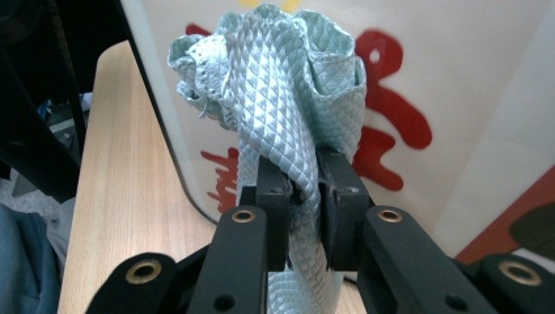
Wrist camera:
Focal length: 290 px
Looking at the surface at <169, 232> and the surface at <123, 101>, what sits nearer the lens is the surface at <169, 232>.
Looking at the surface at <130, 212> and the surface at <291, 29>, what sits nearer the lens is the surface at <291, 29>.
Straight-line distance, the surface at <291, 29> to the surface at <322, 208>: 2 inches.
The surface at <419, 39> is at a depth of 3 inches.
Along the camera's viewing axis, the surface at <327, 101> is 3 inches out.
